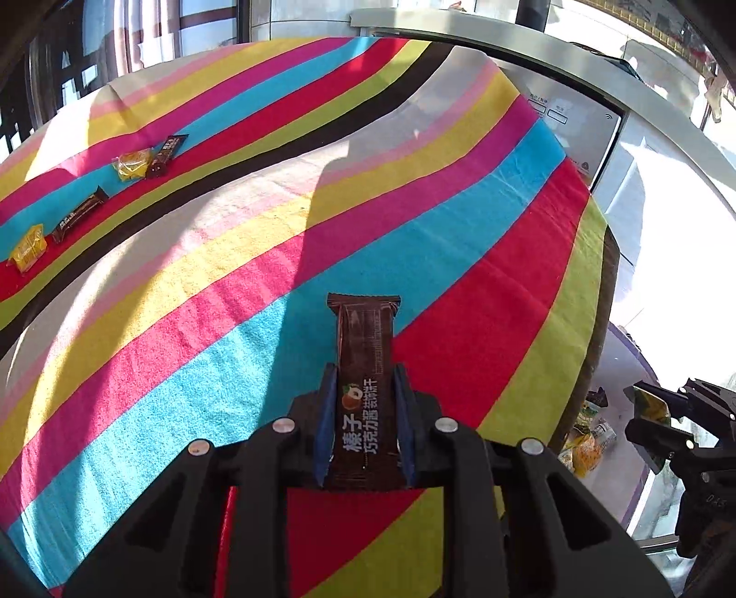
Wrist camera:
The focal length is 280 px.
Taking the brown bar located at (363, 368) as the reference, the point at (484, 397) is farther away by 2.3 cm.
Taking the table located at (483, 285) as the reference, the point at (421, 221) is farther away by 3.9 cm.
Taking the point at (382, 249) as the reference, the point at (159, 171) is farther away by 7.0 cm.
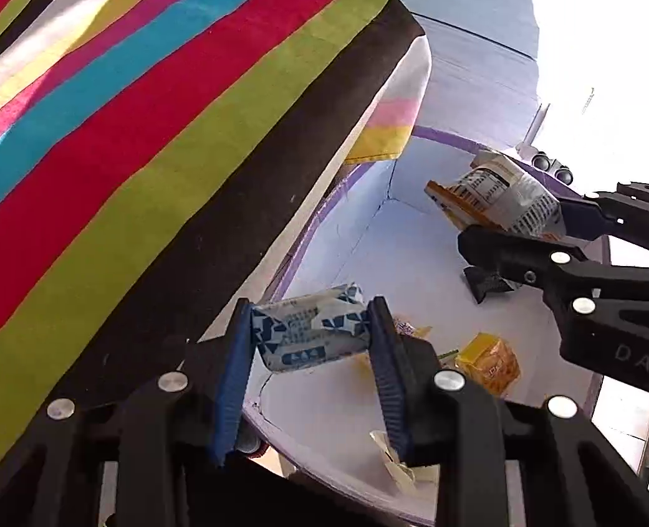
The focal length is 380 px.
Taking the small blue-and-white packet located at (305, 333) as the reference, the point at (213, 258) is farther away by 4.4 cm.
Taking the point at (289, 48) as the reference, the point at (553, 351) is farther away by 10.5 cm.
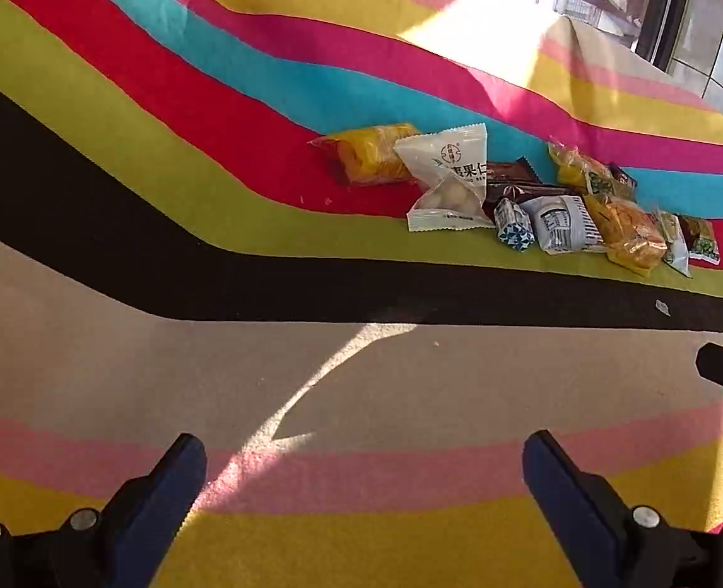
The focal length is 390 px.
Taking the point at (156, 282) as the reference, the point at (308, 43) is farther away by 9.7 cm.
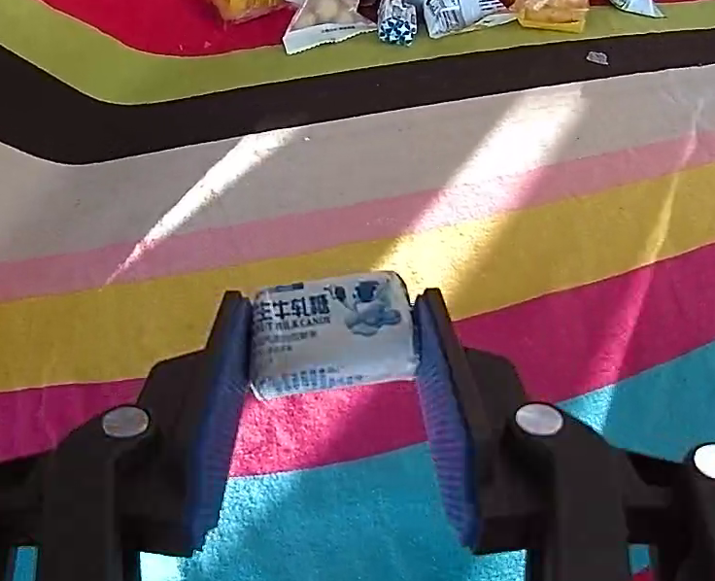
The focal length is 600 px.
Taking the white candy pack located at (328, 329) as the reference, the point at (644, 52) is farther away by 20.7 cm.
